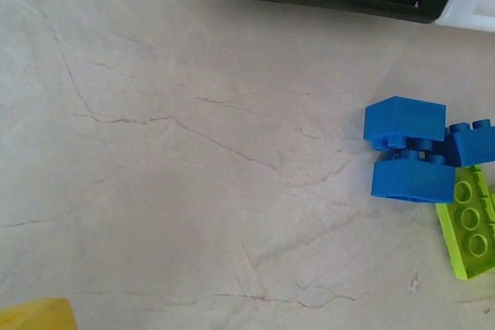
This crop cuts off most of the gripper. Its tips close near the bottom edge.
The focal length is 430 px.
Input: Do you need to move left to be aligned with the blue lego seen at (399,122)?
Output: No.
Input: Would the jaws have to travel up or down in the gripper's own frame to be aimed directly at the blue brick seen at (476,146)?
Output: Down.
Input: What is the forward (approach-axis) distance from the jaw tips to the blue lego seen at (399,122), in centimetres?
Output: 13.0 centimetres.
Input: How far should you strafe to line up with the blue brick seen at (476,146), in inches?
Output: Right: 4.0 inches.
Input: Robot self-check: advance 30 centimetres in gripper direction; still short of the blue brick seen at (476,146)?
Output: No.
